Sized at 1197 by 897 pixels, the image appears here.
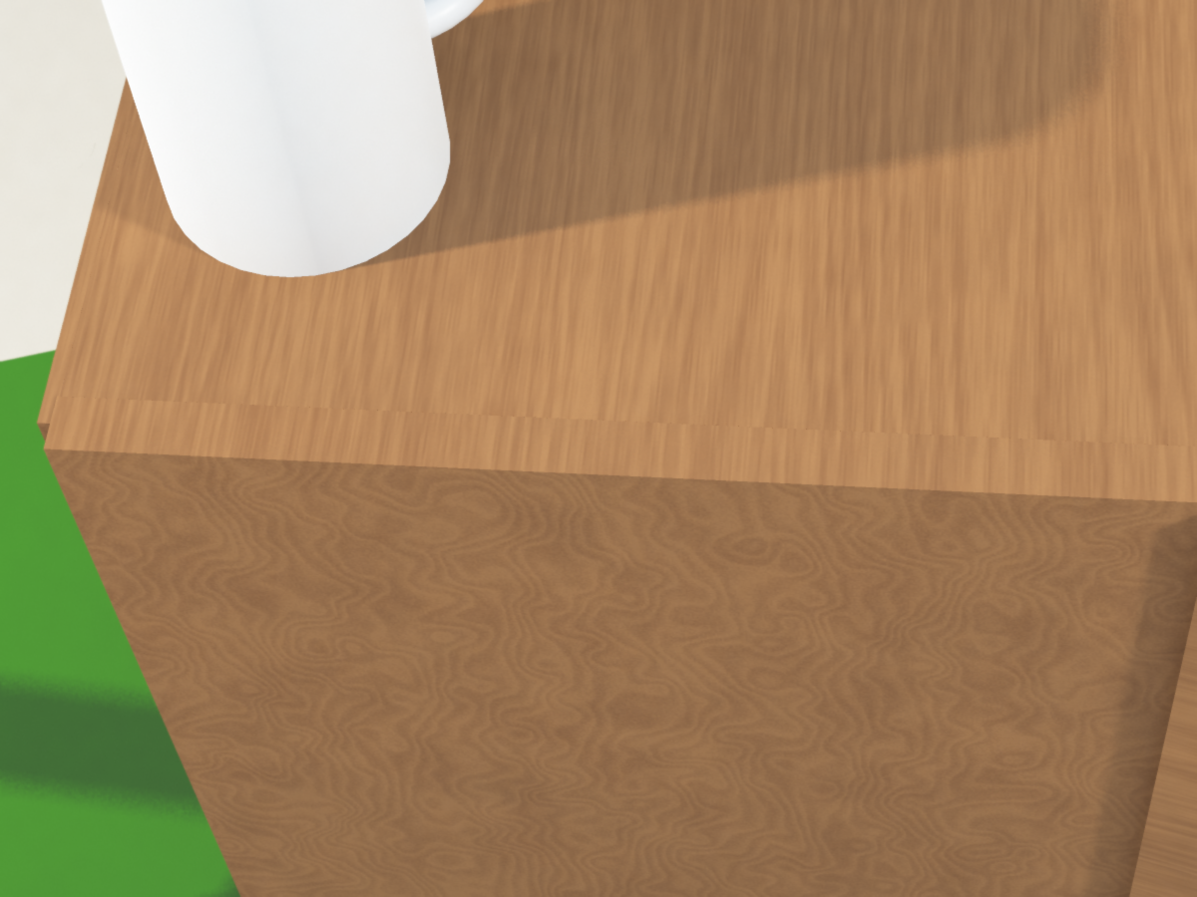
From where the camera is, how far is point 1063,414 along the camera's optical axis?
640 mm

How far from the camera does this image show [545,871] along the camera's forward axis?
834mm

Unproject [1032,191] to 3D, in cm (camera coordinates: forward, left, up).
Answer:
(67.7, -10.9, 6.4)

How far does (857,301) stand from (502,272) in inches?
3.50

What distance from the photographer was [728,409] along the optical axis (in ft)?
2.125

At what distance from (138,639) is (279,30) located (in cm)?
20.1

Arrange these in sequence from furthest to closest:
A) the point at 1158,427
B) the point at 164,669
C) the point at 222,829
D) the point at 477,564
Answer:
the point at 222,829 → the point at 164,669 → the point at 477,564 → the point at 1158,427

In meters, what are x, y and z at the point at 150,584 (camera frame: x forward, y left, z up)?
(0.706, 0.117, -0.036)

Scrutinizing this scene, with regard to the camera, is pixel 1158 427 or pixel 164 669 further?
pixel 164 669

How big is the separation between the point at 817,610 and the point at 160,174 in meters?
0.199

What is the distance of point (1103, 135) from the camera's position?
2.250 feet

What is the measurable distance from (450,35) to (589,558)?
150 mm

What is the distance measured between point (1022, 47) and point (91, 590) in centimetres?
81.2

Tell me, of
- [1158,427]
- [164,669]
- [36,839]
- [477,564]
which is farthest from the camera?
[36,839]

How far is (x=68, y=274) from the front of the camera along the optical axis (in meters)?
2.508

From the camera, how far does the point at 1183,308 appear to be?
65.5 cm

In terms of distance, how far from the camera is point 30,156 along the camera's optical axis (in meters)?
2.591

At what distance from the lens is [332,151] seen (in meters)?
0.644

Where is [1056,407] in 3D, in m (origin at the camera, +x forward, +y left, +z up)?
(0.641, -0.109, 0.010)

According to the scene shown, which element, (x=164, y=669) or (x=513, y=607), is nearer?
(x=513, y=607)

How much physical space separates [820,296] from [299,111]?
136 millimetres

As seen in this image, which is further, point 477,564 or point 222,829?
point 222,829

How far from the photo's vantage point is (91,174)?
257.3 cm
